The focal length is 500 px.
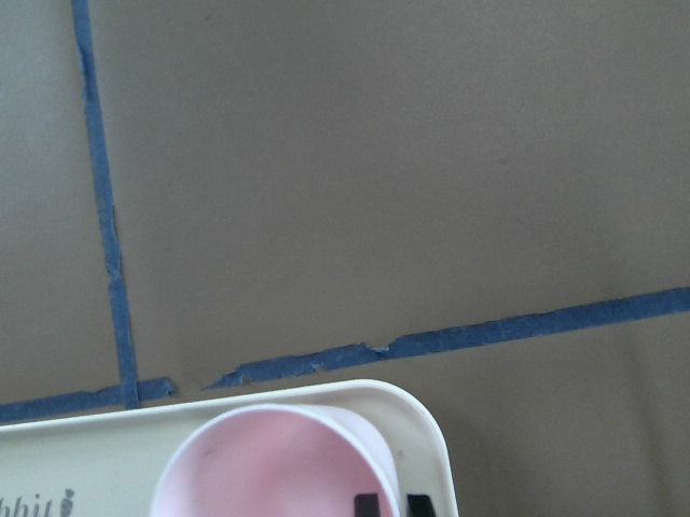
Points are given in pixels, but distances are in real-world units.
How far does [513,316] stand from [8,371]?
0.27 meters

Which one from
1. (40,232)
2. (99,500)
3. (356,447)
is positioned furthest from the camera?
(40,232)

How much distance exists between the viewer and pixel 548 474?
0.700ft

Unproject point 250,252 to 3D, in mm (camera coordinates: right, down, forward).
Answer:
(-48, -2, 250)

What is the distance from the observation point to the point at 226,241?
25.3 cm

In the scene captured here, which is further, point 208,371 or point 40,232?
point 40,232

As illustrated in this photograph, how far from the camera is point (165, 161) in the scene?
0.866ft

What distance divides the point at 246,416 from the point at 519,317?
125mm

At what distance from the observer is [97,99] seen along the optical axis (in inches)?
10.86

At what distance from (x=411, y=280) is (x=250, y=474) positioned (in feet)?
0.36

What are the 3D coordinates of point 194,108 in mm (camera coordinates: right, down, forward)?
(-80, -79, 263)

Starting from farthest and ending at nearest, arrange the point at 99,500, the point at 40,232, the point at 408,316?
the point at 40,232 > the point at 99,500 > the point at 408,316

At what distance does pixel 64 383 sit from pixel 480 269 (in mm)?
222

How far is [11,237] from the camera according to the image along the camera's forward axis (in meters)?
0.28

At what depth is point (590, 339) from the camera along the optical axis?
0.21 meters

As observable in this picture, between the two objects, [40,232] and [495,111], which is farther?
[40,232]

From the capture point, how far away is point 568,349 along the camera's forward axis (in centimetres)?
21.6

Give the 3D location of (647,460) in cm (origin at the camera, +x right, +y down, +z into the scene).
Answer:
(12.5, 8.5, 20.6)

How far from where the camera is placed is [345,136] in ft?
0.81

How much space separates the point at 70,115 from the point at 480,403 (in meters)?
0.26

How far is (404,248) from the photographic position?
0.23m

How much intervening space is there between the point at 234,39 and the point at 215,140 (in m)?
0.06

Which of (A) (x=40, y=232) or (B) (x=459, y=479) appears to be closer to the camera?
(B) (x=459, y=479)
